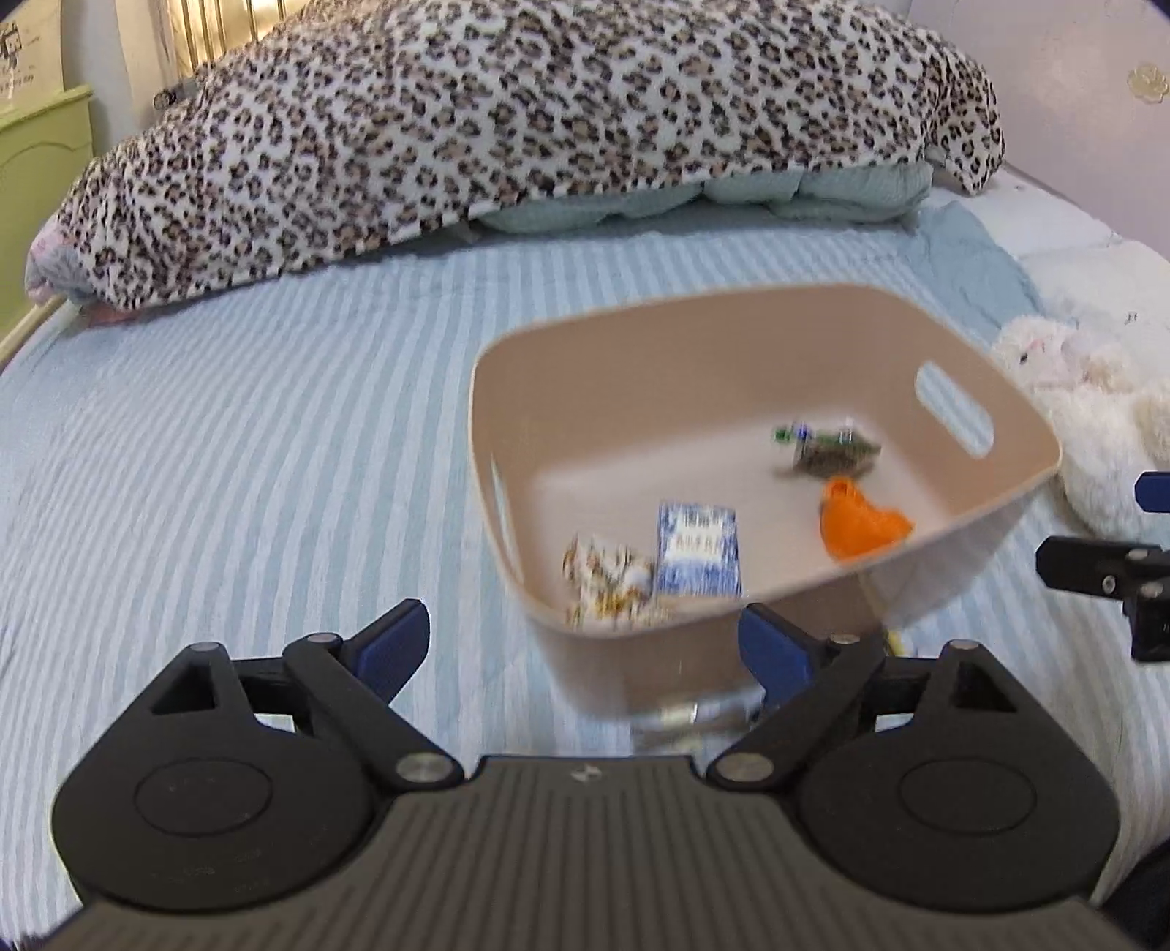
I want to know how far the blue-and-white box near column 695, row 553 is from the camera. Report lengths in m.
0.292 metres
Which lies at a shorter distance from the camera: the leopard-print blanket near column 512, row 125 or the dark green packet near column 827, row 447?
the dark green packet
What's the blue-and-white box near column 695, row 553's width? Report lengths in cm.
4.5 centimetres
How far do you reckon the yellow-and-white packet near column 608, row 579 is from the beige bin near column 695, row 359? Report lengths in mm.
148 millimetres
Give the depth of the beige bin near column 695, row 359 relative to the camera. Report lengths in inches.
13.2 inches
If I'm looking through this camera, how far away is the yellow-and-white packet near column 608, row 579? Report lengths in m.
0.290 metres
